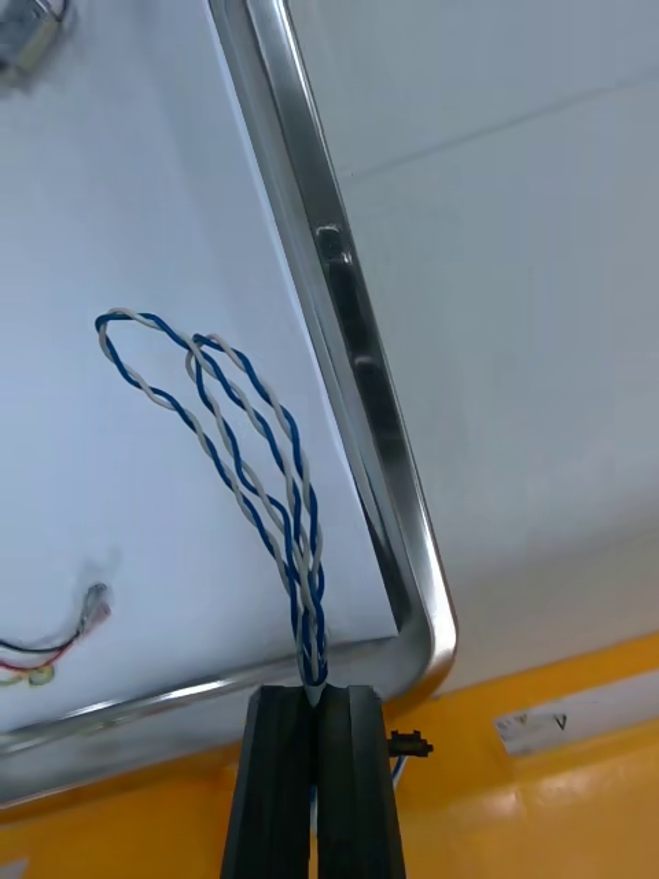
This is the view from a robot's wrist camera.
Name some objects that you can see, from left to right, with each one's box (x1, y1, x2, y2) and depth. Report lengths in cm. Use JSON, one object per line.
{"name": "white paper sheet", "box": [0, 0, 395, 729], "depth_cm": 18.9}
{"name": "metal tray", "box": [0, 0, 456, 808], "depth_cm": 23.7}
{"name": "small motor with wires", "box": [0, 582, 111, 687], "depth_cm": 24.2}

